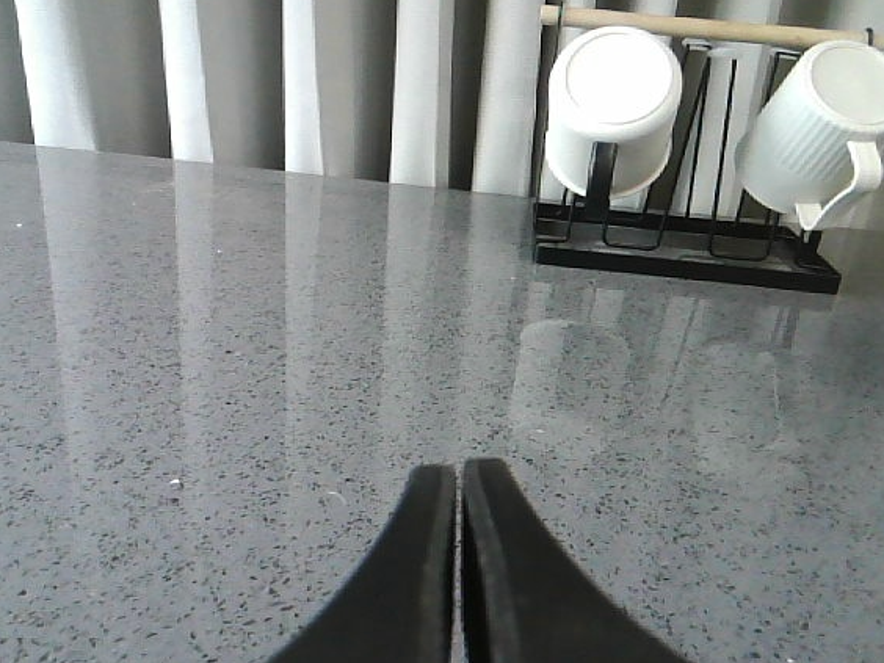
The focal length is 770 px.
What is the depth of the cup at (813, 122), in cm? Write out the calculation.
True size ≈ 8.8 cm
Edge pixels: (773, 95), (881, 168)
Size in the image = √((881 − 773)² + (168 − 95)²) = 130 px
Depth = focal length × true size ÷ size in the image = 770 × 8.8 ÷ 130 = 52.1 cm
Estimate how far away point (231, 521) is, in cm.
28.1
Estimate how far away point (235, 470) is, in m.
0.309
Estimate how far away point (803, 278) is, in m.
0.566
